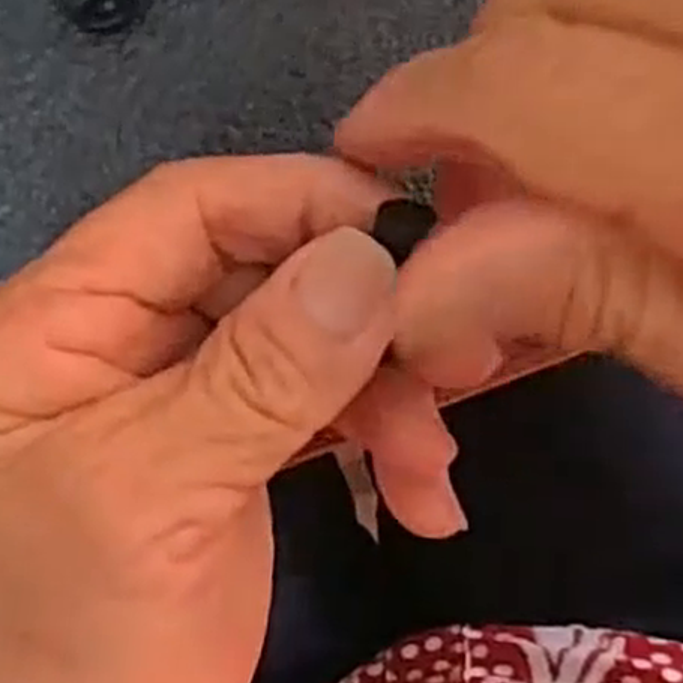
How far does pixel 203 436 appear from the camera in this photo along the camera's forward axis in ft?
0.542

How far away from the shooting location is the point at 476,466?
0.443 m

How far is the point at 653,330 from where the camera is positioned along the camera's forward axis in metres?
0.148

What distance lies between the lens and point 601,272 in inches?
5.86

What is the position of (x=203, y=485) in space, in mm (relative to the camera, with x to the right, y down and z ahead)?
(-21, 21, 166)

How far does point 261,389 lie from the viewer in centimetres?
16.9

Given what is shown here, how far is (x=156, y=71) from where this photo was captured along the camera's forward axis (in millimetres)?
244

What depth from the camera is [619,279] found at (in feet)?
0.487

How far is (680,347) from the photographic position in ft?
0.482

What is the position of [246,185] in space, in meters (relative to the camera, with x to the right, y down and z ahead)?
(-0.015, -0.026, 0.177)

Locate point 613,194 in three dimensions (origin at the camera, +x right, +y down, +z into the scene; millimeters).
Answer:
(33, -18, 137)

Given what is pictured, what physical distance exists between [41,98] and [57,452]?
0.112 meters

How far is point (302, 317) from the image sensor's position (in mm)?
173
